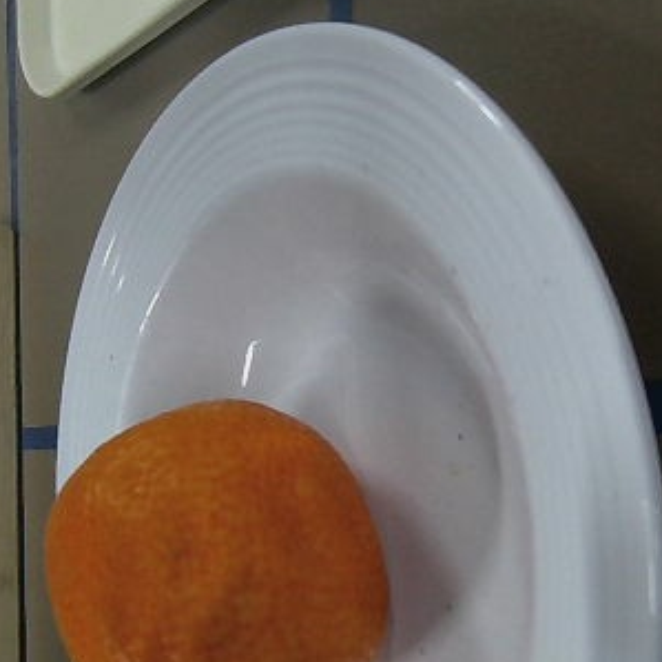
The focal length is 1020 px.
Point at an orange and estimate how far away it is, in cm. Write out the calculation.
Location: (215, 565)
Endpoints: (58, 625), (371, 521)
Span in the image = sqrt((371 - 58)^2 + (625 - 521)^2) = 330 px
Actual span: about 6.9 cm
Distance = focal length * actual span / span in the image = 1020 * 6.9 / 330 = 21.3 cm
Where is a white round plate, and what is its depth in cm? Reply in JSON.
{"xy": [337, 244], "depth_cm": 23.1}
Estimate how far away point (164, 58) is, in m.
0.335
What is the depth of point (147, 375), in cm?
28.9
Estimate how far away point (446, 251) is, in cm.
18.6
